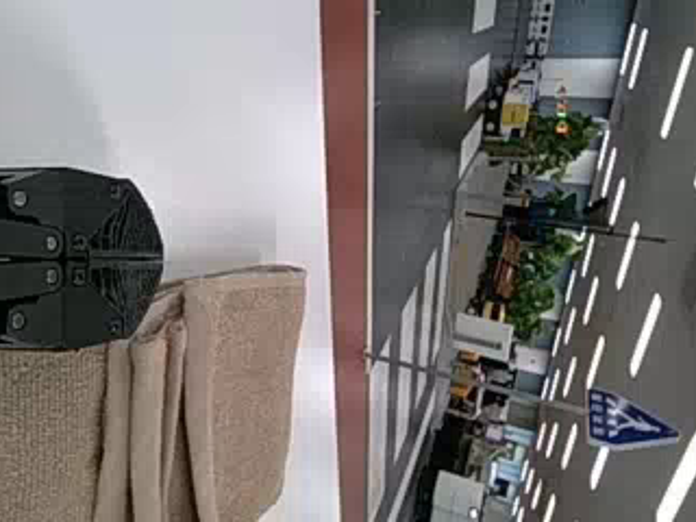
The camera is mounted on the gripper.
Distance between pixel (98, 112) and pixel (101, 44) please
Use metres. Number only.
0.03

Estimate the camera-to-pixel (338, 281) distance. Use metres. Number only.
2.86

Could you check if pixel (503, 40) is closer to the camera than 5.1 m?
no

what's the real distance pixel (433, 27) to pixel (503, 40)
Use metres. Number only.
5.50

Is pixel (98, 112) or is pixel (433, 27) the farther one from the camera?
pixel (433, 27)

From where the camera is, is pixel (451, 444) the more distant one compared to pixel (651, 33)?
no

